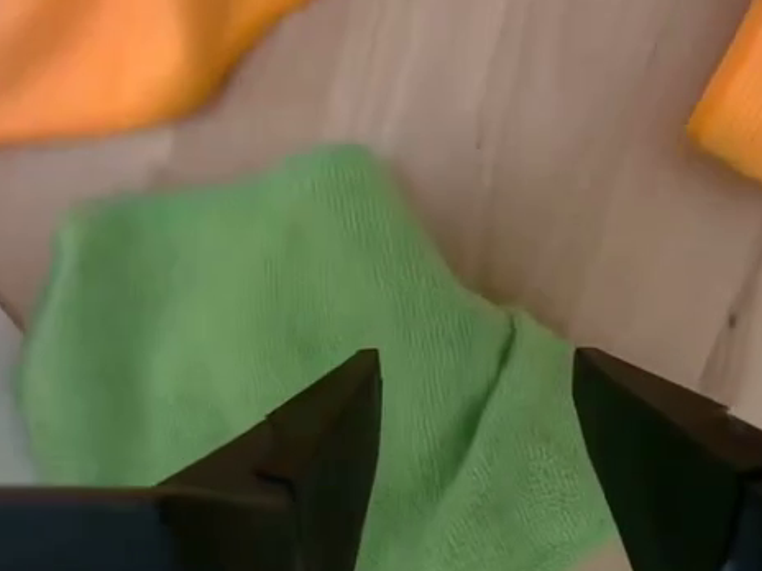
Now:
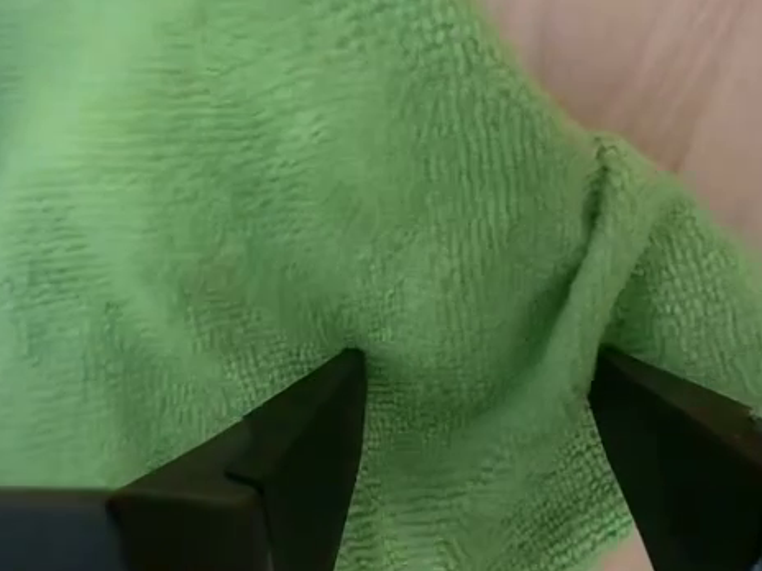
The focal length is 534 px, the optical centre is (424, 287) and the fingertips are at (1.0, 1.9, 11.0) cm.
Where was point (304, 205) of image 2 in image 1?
[333, 349]
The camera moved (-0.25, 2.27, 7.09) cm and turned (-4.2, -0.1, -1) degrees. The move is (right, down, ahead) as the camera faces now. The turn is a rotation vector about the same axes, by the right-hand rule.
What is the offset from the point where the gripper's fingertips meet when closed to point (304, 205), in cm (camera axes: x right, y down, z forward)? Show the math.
Match in image 1: (333, 349)
Lens distortion: small
With the camera's turn undone = (333, 349) rotated by (4.2, 0.1, 1) degrees = (334, 308)
Shift in y = 308 - 205 = 103 px
Pixels from centre = 308 - 287 = 21 px
Depth = (focal length * move down - pixels from centre * move ahead) / shift = (534 * 2.27 - 21 * 7.09) / 103 = (1212.18 - 148.89) / 103 = 1063.29 / 103 = 10.3 cm
Right of the camera = (x - centre x) * depth / focal length = (304 - 424) * 10.3 / 534 = -2.3 cm
Down from the camera = (y - centre y) * depth / focal length = (205 - 287) * 10.3 / 534 = -1.6 cm
From the fingertips = (right, down, depth) - fingertips = (-2.3, -1.6, 10.3) - (1.0, 1.9, 11.0) = (-3.3, -3.5, -0.7) cm
Between the fingers? no
